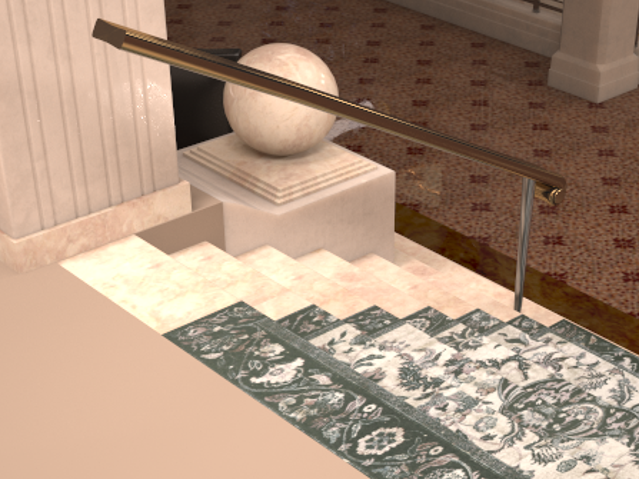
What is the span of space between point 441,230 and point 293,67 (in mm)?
1797

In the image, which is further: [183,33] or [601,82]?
[183,33]

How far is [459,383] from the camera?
14.3 ft

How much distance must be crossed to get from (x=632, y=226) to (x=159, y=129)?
126 inches

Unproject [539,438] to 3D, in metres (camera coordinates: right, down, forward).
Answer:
(0.69, 0.62, 3.86)

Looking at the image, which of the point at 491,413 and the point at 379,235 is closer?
the point at 491,413

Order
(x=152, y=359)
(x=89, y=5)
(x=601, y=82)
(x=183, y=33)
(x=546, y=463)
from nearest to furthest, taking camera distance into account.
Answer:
(x=546, y=463), (x=152, y=359), (x=89, y=5), (x=601, y=82), (x=183, y=33)

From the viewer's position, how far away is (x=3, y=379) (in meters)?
3.96

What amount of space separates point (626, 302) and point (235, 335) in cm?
272

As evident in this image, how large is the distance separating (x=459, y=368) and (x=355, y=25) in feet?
19.4

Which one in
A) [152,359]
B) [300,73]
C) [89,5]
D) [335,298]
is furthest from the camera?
[300,73]

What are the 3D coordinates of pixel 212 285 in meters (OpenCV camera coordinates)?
(-0.37, 0.16, 4.46)

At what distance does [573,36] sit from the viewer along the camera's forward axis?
336 inches

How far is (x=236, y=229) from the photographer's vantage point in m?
5.15

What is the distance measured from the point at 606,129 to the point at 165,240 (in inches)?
161

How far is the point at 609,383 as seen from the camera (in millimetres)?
4777

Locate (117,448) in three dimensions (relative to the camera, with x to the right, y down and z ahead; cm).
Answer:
(-58, 60, 363)

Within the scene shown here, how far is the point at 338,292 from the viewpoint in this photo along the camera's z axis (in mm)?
4929

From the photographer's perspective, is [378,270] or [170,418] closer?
[170,418]

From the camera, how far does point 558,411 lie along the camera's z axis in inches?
165

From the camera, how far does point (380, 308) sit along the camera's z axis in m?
4.82

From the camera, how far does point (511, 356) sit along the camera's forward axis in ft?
15.5

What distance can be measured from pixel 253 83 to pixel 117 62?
68 cm
